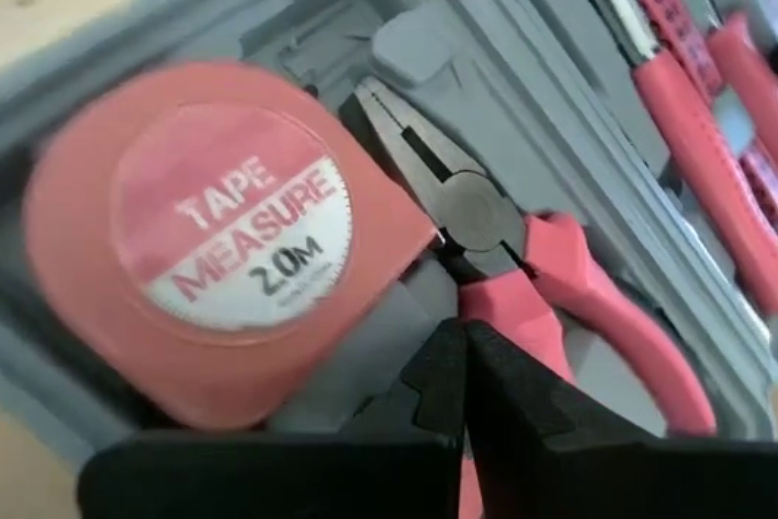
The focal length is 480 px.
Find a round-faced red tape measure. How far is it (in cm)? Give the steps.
Location: (226, 232)
Endpoints: (81, 112), (334, 343)
Size in the image = √((334 − 81)² + (343 − 112)²) = 343 px
Physical size ≈ 6.0 cm
Depth = focal length × physical size ÷ size in the image = 480 × 6.0 ÷ 343 = 8.4 cm
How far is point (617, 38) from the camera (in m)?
0.158
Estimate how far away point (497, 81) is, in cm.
13.1
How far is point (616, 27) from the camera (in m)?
0.157
